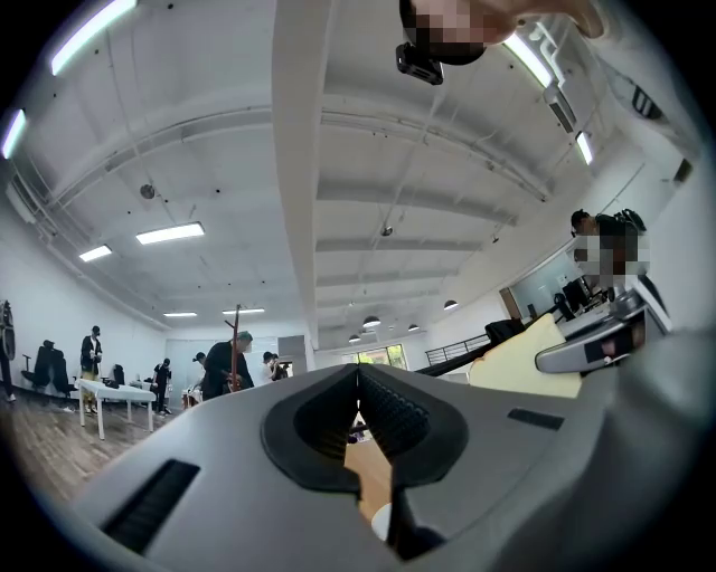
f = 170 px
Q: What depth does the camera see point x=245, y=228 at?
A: Its depth is about 2.89 metres.
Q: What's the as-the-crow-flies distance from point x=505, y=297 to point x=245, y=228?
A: ~8.41 metres
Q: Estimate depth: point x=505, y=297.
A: It's 5.30 metres away.
